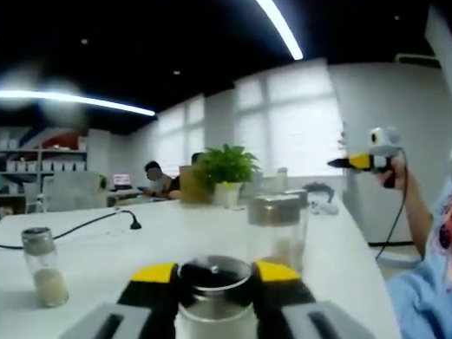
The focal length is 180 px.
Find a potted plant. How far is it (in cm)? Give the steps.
Location: (227, 166)
Opposite edges: (201, 156), (241, 183)
Size in pixels = √((241 − 201)² + (183 − 156)²) = 48 px
Actual size ≈ 28.6 cm
Distance from the camera = focal length × actual size / size in pixels = 180 × 28.6 / 48 = 107.2 cm
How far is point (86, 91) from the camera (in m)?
2.637
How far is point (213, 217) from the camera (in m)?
0.690
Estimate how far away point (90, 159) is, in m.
4.078
